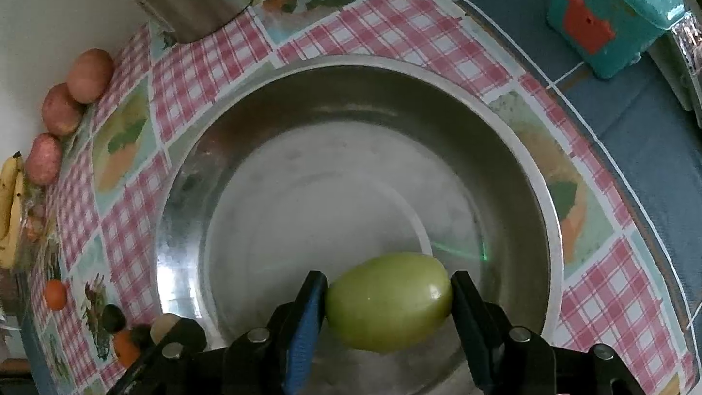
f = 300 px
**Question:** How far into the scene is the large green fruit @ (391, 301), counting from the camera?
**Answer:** Maybe 9.6 centimeters.

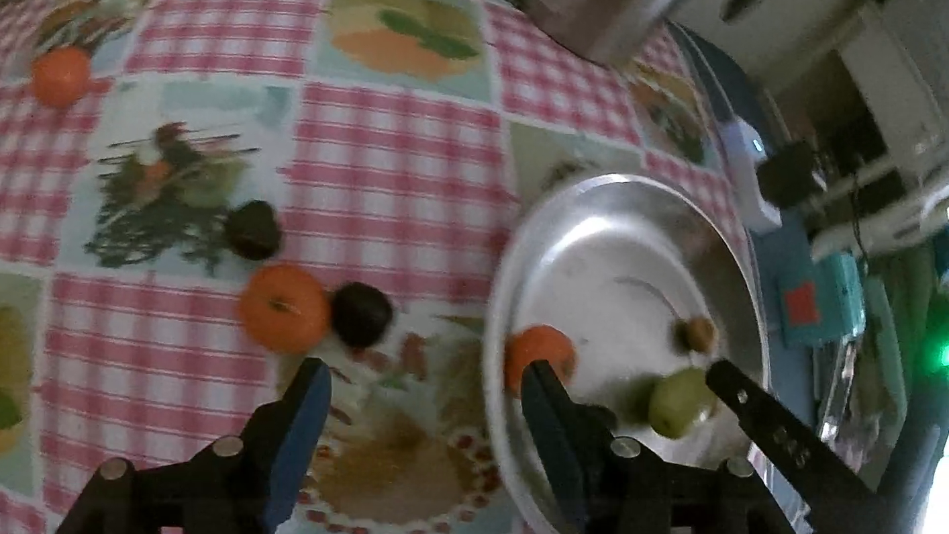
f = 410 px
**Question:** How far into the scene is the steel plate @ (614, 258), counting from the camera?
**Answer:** Maybe 23.3 centimeters.

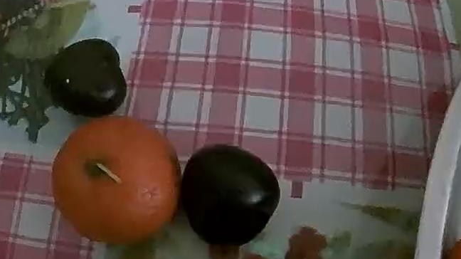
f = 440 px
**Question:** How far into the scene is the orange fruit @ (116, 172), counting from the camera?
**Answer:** Maybe 10.9 centimeters.

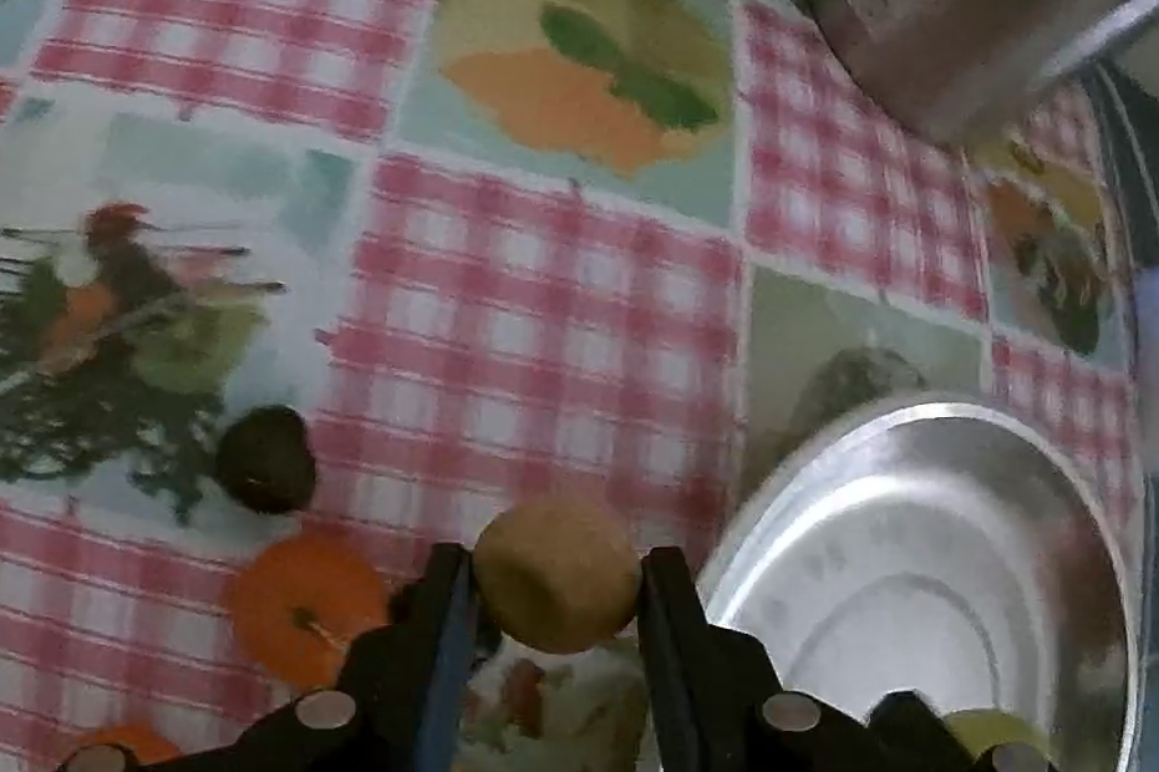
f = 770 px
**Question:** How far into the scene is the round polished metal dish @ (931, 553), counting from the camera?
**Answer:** Maybe 24.2 centimeters.

